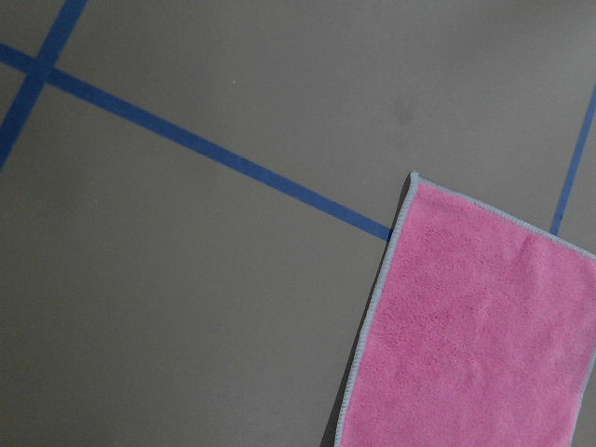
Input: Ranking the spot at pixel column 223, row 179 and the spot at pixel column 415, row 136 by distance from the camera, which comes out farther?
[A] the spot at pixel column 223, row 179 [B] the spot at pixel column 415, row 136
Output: [B] the spot at pixel column 415, row 136
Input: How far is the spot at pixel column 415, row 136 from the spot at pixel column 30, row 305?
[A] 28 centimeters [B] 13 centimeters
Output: [A] 28 centimeters
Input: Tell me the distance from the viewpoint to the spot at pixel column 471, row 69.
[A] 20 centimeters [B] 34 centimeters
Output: [B] 34 centimeters
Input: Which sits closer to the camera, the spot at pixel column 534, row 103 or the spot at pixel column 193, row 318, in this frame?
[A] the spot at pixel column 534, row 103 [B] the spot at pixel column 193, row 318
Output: [B] the spot at pixel column 193, row 318
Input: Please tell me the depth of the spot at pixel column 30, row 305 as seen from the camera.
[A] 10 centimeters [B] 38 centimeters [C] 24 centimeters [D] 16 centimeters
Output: [C] 24 centimeters
